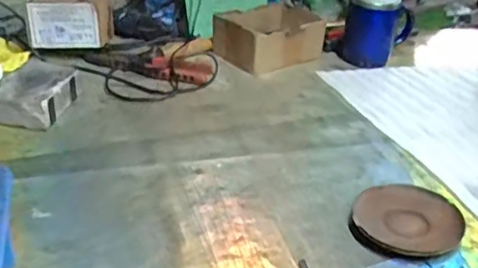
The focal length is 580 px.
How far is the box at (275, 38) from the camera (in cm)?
99.2
